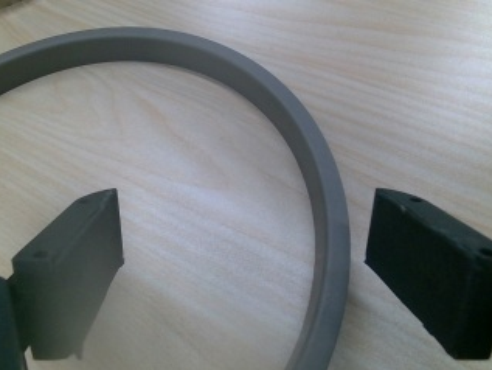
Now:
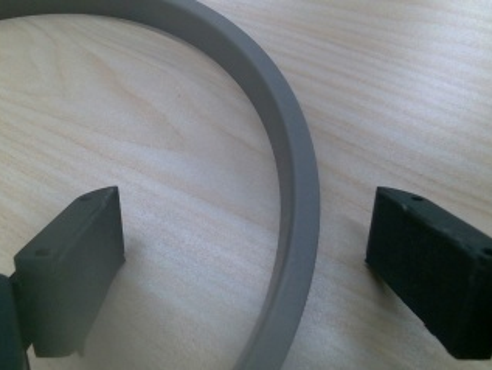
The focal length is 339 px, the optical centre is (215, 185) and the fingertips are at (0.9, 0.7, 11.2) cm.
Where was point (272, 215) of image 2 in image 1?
[308, 250]
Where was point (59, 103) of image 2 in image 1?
[118, 147]
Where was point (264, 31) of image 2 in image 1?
[296, 72]
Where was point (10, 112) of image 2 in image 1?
[77, 156]
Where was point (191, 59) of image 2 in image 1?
[231, 102]
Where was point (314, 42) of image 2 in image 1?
[342, 81]
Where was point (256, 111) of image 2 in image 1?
[291, 150]
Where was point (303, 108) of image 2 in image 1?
[333, 146]
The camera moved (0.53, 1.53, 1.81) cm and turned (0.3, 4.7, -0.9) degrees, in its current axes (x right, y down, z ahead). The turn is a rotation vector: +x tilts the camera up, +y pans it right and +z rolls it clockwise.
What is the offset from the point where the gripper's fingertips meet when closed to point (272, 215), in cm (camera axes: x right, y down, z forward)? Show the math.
Match in image 1: (308, 250)
Lens distortion: small
Corrected for the turn = (308, 250) rotated by (-0.3, -4.7, 0.9) degrees = (278, 252)
Disparity in y = 252 - 215 = 37 px
Pixels from centre = 252 - 185 = 67 px
Depth = (focal length * move down - pixels from centre * move ahead) / disparity = (339 * 1.53 - 67 * 1.81) / 37 = (518.67 - 121.27) / 37 = 397.4 / 37 = 10.7 cm
Right of the camera = (x - centre x) * depth / focal length = (272 - 215) * 10.7 / 339 = 1.8 cm
Down from the camera = (y - centre y) * depth / focal length = (215 - 185) * 10.7 / 339 = 0.9 cm
Offset = (right, down, depth) - fingertips = (1.8, 0.9, 10.7) - (0.9, 0.7, 11.2) = (0.9, 0.2, -0.5) cm
Would the fingertips close on that exact spot? yes
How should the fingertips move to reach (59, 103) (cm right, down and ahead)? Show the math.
Match in image 1: (118, 147)
Lens distortion: small
Corrected for the turn = (118, 147) rotated by (-0.3, -4.7, 0.9) degrees = (88, 146)
Disparity in y = 146 - 103 = 43 px
Pixels from centre = 146 - 185 = -39 px
Depth = (focal length * move down - pixels from centre * move ahead) / disparity = (339 * 1.53 - (-39) * 1.81) / 43 = (518.67 - (-70.59)) / 43 = 589.26 / 43 = 13.7 cm
Right of the camera = (x - centre x) * depth / focal length = (59 - 215) * 13.7 / 339 = -6.3 cm
Down from the camera = (y - centre y) * depth / focal length = (103 - 185) * 13.7 / 339 = -3.3 cm
Offset = (right, down, depth) - fingertips = (-6.3, -3.3, 13.7) - (0.9, 0.7, 11.2) = (-7.2, -4.0, 2.5) cm
Would the fingertips close on that exact spot? no
